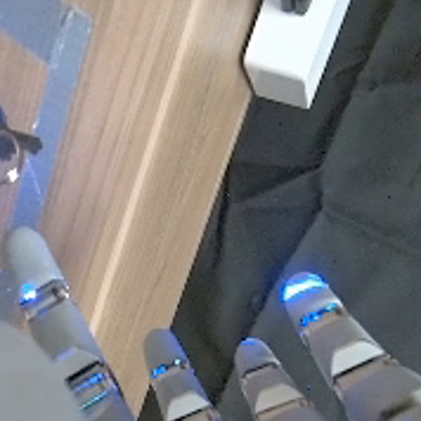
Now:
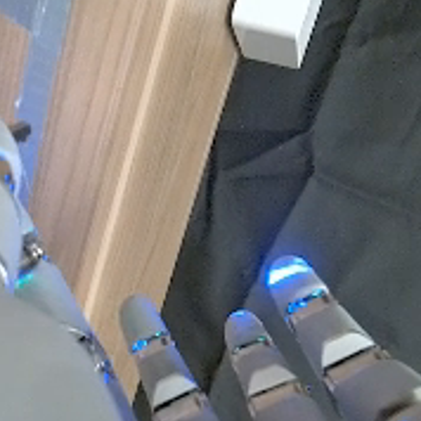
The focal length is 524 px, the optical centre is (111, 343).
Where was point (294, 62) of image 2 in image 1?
[303, 103]
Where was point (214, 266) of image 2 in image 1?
[222, 293]
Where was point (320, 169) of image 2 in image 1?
[329, 204]
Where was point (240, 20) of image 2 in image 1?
[252, 61]
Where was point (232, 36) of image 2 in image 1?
[245, 76]
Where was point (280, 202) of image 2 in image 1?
[289, 234]
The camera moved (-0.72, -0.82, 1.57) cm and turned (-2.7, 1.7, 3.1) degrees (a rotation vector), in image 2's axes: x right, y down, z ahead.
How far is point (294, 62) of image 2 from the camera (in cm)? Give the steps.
In image 1: (303, 103)
Lens distortion: small, but non-square pixels can throw off triangulation
Estimated depth: about 36.7 cm
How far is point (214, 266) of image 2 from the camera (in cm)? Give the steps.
In image 1: (222, 293)
Lens distortion: small, but non-square pixels can throw off triangulation
Estimated depth: about 49.5 cm
